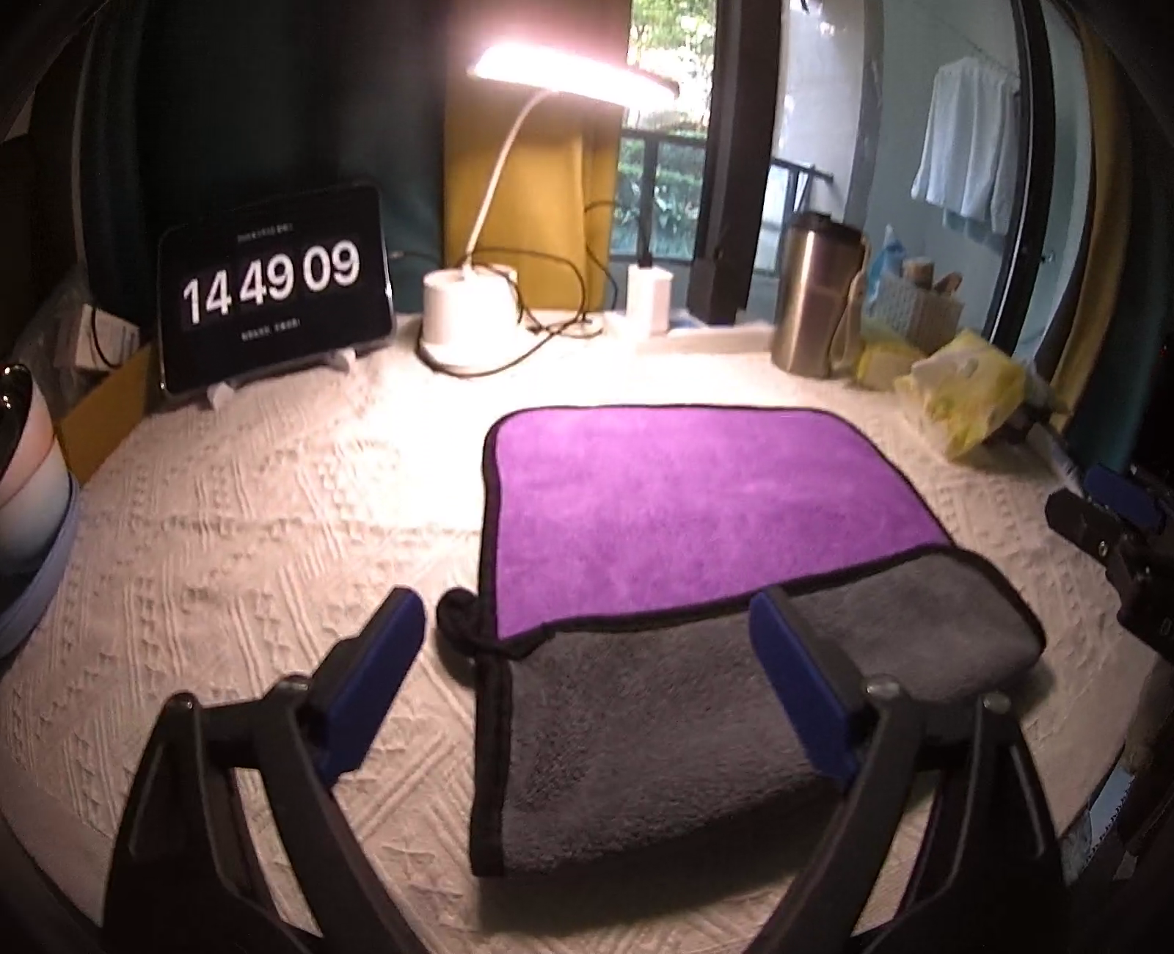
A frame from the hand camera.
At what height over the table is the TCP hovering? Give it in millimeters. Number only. 61
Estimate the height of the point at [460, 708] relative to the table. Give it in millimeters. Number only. 0
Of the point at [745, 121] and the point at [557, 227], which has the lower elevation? point at [557, 227]
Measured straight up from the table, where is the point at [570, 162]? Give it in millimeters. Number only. 178
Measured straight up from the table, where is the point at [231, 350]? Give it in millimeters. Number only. 39
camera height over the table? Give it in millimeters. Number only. 169
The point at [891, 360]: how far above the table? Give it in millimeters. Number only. 45
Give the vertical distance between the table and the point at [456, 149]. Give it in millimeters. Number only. 193
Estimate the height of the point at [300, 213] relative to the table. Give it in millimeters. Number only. 148
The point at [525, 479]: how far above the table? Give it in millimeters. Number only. 0
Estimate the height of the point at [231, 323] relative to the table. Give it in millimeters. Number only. 63
